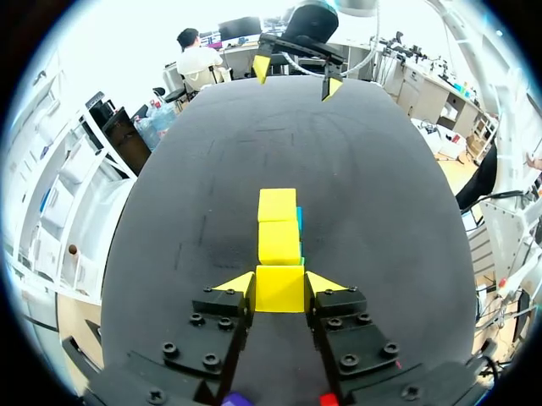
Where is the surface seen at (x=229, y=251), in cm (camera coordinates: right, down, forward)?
(-6.4, 5.8, 22.1)

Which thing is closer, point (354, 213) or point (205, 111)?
point (354, 213)

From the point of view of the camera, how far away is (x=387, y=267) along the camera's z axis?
0.192 m

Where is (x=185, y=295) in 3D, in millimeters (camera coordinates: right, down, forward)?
(-124, 117, 190)

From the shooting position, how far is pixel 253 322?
0.173 m

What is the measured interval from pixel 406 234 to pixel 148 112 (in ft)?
7.705

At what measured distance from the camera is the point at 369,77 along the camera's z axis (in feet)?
6.046

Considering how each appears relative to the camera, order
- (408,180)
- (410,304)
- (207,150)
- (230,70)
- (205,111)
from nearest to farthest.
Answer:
(410,304)
(408,180)
(207,150)
(205,111)
(230,70)

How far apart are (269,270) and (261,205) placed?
0.056 meters

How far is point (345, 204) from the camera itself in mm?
244

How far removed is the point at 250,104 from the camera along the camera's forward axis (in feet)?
1.353

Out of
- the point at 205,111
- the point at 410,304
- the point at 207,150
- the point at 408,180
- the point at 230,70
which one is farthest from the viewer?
the point at 230,70

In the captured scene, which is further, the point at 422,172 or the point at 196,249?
the point at 422,172

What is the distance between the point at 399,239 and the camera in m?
0.209

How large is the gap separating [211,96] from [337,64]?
448 millimetres

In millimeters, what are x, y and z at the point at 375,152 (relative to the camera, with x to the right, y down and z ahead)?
(185, -104, 295)

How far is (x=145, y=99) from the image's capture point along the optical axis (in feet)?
4.921

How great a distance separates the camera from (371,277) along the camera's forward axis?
189 millimetres

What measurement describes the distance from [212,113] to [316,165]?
1.075 feet

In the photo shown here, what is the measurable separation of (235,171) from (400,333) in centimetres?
35.0

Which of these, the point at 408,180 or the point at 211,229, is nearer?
the point at 211,229

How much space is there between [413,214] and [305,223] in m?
0.180

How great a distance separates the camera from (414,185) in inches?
9.94
